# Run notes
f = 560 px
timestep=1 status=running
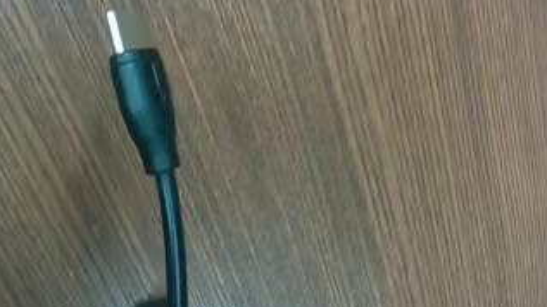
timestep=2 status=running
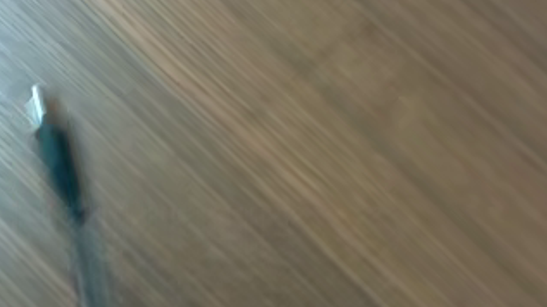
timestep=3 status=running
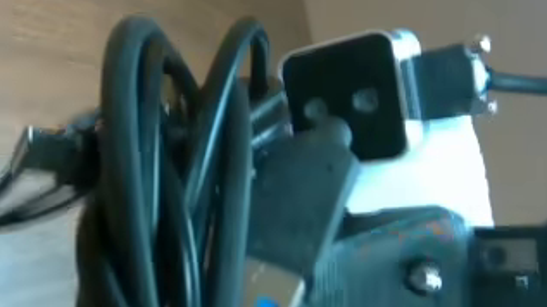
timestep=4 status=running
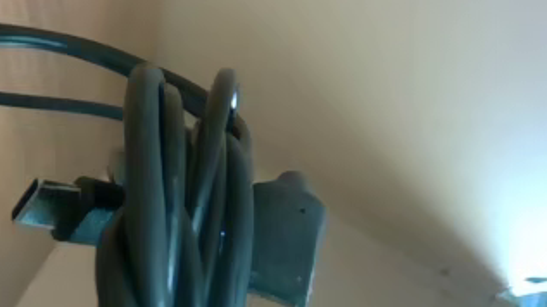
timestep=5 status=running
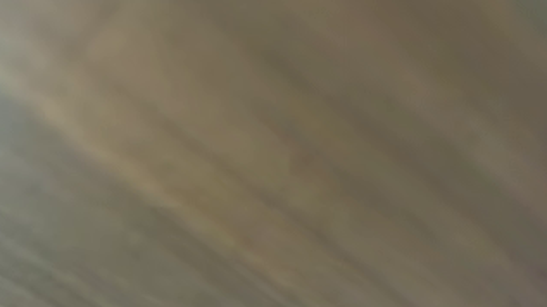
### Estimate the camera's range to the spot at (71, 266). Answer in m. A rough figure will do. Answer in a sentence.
I'd say 0.31 m.

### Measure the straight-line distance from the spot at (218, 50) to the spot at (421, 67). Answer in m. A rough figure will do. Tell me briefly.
Around 0.19 m.

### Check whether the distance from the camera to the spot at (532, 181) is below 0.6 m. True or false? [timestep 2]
true

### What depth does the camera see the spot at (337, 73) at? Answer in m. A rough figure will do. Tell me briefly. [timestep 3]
0.19 m from the camera.

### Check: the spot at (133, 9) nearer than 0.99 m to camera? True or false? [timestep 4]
true

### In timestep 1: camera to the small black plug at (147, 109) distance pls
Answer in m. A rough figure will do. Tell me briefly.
0.10 m or so.

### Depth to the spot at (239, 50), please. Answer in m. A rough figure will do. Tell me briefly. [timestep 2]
About 0.25 m from the camera.

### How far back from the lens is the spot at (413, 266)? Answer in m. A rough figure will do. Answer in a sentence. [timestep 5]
The spot at (413, 266) sits about 0.44 m away.

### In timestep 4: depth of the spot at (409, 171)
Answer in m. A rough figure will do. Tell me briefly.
Depth: 0.84 m.

